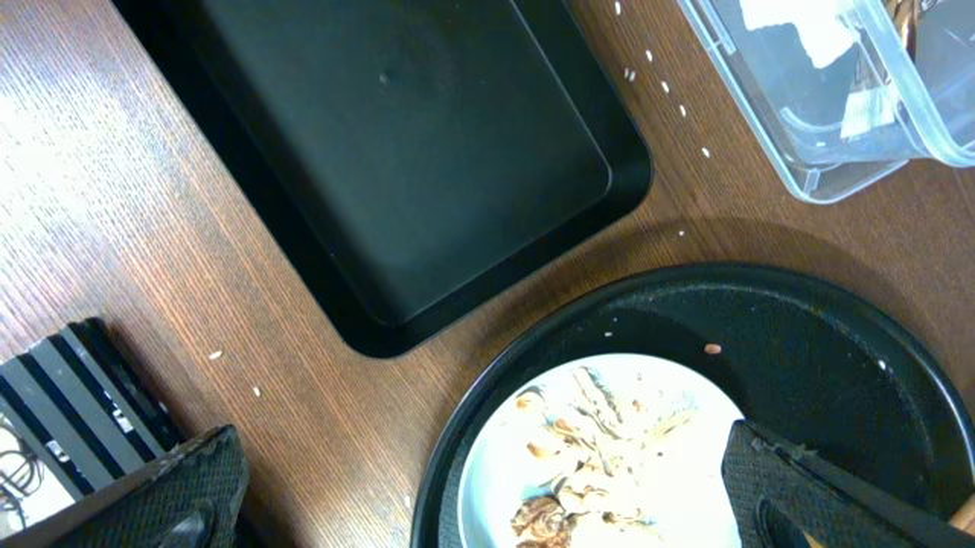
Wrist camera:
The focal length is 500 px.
Input: Is the shallow black rectangular tray located at column 398, row 169 left or right of the gripper, and by how much? Answer in inches. Answer in JSON. Count right as positive.
Output: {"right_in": -2.1}
